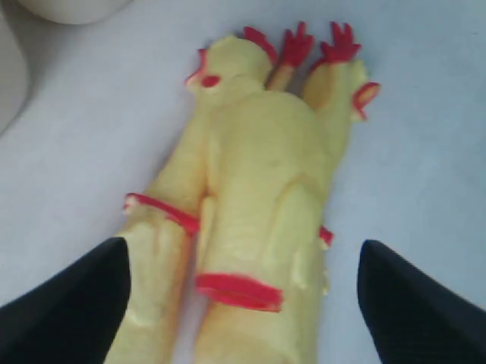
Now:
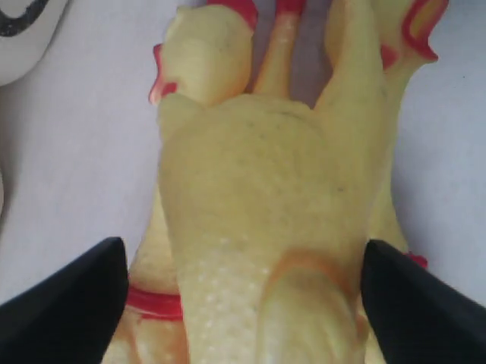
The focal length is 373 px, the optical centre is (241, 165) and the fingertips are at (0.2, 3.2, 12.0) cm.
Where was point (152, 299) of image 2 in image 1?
[172, 209]
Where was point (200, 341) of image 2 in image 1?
[233, 216]
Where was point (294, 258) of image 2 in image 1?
[303, 177]
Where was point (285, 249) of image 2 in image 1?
[300, 171]
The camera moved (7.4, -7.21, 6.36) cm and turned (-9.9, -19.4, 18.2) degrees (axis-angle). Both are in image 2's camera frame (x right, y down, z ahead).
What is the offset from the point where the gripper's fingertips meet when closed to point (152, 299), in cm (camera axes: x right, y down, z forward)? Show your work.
Match in image 1: (172, 209)
Lens distortion: small
Without the rotation = (172, 209) rotated by (9.9, 19.4, -18.2) degrees = (305, 144)
Parallax in y = 144 − 299 = -155 px
Pixels from centre = 144 − 165 = -21 px
Depth = (focal length × move down − pixels from centre × move ahead) / parallax = (373 × (-7.21) − (-21) × 6.36) / (-155) = (-2689.33 − (-133.56)) / (-155) = -2555.77 / (-155) = 16.5 cm
Right of the camera = (x − centre x) × depth / focal length = (152 − 241) × 16.5 / 373 = -3.9 cm
Down from the camera = (y − centre y) × depth / focal length = (299 − 165) × 16.5 / 373 = 5.9 cm
Offset = (right, down, depth) − fingertips = (-3.9, 5.9, 16.5) − (0.2, 3.2, 12.0) = (-4.1, 2.7, 4.5) cm
If I closed now, would that point be between the fingertips? no
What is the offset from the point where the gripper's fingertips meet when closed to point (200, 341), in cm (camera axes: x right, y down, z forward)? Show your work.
Match in image 1: (233, 216)
Lens distortion: small
Without the rotation = (233, 216) rotated by (9.9, 19.4, -18.2) degrees = (368, 132)
Parallax in y = 132 − 341 = -209 px
Pixels from centre = 132 − 165 = -33 px
Depth = (focal length × move down − pixels from centre × move ahead) / parallax = (373 × (-7.21) − (-33) × 6.36) / (-209) = (-2689.33 − (-209.88)) / (-209) = -2479.45 / (-209) = 11.9 cm
Right of the camera = (x − centre x) × depth / focal length = (200 − 241) × 11.9 / 373 = -1.3 cm
Down from the camera = (y − centre y) × depth / focal length = (341 − 165) × 11.9 / 373 = 5.6 cm
Offset = (right, down, depth) − fingertips = (-1.3, 5.6, 11.9) − (0.2, 3.2, 12.0) = (-1.5, 2.4, -0.1) cm
If I closed now, would that point be between the fingertips? no
